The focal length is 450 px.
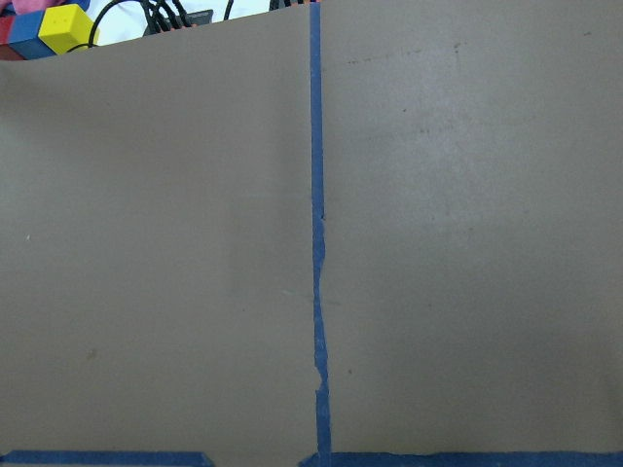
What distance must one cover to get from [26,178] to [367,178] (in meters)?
0.343

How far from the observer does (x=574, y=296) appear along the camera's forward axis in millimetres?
306

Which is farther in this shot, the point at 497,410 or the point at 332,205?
the point at 332,205

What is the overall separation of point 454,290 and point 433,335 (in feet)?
0.117

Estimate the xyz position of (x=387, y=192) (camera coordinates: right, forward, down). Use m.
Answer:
(0.060, 0.360, -0.032)

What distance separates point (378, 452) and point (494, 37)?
1.122 ft

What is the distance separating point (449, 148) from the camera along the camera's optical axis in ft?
1.180

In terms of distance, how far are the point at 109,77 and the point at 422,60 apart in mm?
318

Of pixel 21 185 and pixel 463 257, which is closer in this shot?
pixel 463 257

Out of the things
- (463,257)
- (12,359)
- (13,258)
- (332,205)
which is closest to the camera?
(463,257)

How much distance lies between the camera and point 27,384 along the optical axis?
0.380 m

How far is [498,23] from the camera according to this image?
0.384m

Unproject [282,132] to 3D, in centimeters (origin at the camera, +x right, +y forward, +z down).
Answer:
(-2.7, 39.9, -8.8)

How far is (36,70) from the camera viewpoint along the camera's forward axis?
499mm

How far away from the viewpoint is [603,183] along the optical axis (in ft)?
1.064

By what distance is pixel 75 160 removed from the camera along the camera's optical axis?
17.52 inches

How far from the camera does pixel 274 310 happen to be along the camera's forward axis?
1.152ft

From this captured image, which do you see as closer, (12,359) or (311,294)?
(311,294)

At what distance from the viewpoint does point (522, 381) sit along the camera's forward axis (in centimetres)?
29.7

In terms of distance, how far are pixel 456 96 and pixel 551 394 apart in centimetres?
23.5

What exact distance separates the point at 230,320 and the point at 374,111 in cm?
21.2

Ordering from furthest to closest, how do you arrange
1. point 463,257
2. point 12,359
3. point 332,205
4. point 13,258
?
1. point 13,258
2. point 12,359
3. point 332,205
4. point 463,257

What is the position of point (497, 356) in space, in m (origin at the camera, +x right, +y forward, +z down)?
(0.126, 0.306, 0.085)
